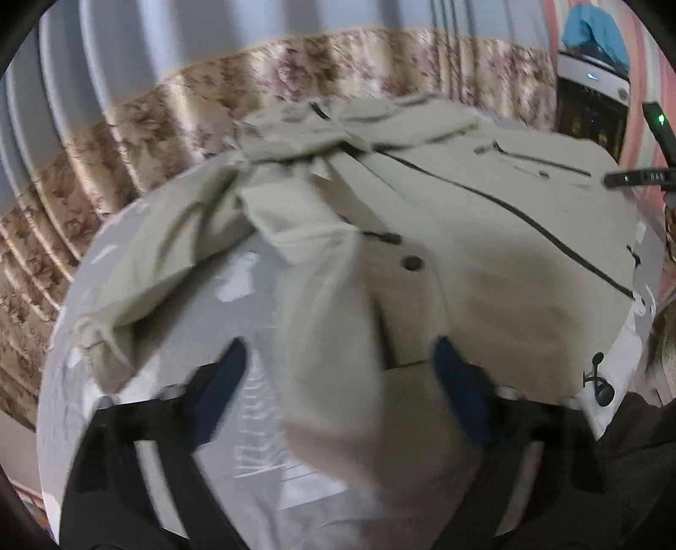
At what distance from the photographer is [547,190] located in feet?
0.689

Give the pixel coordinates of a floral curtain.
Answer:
(127, 140)

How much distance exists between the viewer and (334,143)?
0.284 meters

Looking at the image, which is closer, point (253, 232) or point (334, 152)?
point (253, 232)

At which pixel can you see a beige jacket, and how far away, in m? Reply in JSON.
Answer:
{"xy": [486, 254], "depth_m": 0.164}

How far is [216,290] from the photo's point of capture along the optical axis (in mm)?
205

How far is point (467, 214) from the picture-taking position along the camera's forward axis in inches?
7.83

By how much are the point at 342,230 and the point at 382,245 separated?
0.036 metres

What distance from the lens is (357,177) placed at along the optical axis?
271 mm

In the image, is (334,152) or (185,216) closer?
(185,216)

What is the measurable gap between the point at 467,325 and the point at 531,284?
0.060 meters

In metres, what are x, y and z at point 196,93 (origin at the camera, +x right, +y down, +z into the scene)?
(-0.309, -0.390, 0.408)

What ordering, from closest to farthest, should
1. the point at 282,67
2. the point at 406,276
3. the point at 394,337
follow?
the point at 394,337, the point at 406,276, the point at 282,67

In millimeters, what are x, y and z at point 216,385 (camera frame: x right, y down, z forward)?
(-43, 41, 79)

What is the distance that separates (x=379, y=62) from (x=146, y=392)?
2.692 feet

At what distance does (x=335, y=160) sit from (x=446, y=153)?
0.151m

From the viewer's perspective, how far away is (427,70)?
58.2cm

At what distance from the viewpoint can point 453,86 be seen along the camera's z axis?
25.52 inches

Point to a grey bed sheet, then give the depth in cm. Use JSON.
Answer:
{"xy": [220, 322], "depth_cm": 18.0}

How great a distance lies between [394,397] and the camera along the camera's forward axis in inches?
4.37
